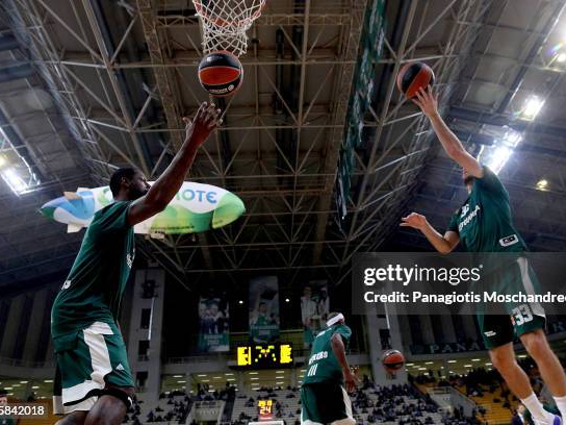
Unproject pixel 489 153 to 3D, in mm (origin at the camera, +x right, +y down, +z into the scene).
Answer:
(8169, -2325, 19062)

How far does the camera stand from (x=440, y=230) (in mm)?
28491

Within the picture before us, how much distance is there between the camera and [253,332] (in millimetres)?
26906

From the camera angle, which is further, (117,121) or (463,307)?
(463,307)

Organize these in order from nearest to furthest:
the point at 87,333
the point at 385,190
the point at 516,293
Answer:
1. the point at 87,333
2. the point at 516,293
3. the point at 385,190

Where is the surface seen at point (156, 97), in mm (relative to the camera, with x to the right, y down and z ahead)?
(-3924, -3572, 15222)

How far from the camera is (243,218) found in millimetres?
25415

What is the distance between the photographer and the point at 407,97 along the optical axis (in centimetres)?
417

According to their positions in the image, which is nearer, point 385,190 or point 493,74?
point 493,74

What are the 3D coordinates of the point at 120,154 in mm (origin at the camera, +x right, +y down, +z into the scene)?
(-5828, -2068, 17581)

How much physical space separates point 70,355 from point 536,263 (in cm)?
2732

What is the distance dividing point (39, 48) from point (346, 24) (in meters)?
8.88

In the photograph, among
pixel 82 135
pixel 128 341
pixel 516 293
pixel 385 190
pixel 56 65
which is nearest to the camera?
pixel 516 293

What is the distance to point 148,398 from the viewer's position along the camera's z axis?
90.6 feet

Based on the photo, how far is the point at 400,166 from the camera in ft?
66.2

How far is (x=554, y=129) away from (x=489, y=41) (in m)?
4.67

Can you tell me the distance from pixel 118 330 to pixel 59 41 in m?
13.7

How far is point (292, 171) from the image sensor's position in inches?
752

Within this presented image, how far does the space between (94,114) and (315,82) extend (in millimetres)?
7614

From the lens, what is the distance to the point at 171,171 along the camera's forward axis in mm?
2548

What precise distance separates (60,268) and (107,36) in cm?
2086

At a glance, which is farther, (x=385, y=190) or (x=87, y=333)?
(x=385, y=190)

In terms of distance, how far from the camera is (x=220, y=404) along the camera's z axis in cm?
2759
